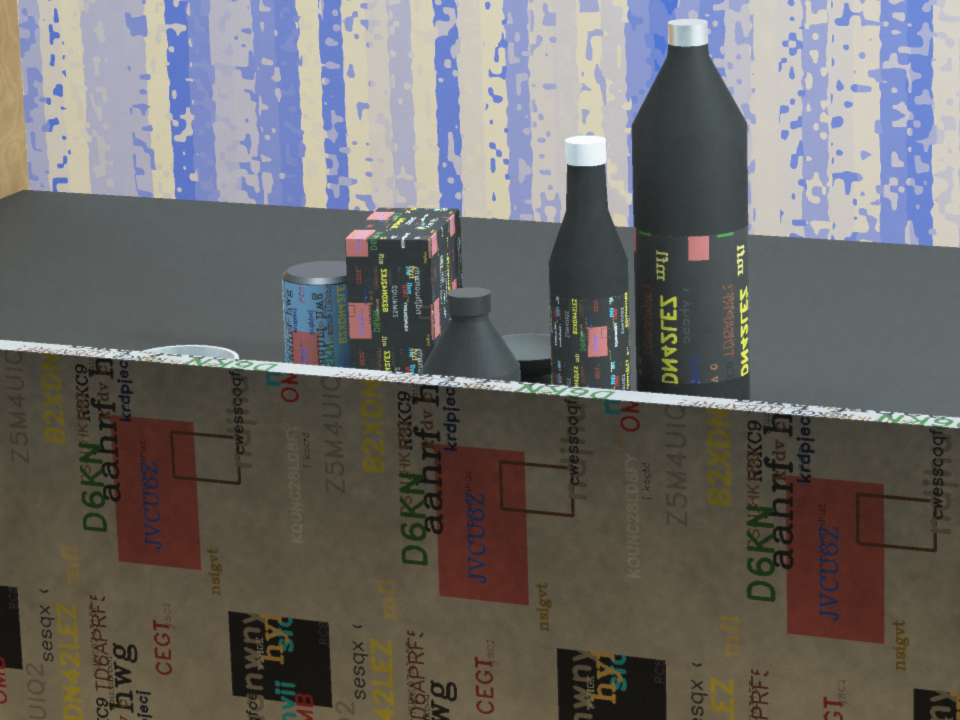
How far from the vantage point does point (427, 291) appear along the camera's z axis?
2.586 meters

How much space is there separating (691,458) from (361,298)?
2.189 feet

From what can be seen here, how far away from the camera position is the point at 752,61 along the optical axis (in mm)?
5004

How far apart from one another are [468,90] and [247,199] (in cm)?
44.3

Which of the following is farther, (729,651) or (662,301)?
(662,301)

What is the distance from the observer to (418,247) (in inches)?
101.51

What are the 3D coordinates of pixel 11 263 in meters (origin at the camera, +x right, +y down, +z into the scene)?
(-0.444, -0.091, 3.282)

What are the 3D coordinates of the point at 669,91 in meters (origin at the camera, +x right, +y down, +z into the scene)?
(0.142, -0.202, 2.603)

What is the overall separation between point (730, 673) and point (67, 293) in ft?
4.248

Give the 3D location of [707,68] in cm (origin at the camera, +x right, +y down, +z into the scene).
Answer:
(17.1, -22.0, 260.7)

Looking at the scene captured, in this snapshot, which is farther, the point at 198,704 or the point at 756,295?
the point at 756,295

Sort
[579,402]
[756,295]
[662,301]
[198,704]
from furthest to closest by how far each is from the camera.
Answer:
[756,295], [662,301], [198,704], [579,402]

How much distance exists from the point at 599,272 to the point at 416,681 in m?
0.586

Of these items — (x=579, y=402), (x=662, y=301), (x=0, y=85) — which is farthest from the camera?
(x=0, y=85)

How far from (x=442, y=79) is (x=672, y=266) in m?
2.654

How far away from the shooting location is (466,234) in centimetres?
334.2

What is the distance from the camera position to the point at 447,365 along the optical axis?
2.369 meters

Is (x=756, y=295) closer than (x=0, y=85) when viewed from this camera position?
Yes

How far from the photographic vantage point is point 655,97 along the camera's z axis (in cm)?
261.0

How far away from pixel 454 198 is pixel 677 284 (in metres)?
2.674

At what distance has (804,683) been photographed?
6.497 feet

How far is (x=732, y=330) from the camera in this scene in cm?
264.0

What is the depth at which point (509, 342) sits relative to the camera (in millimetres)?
2878
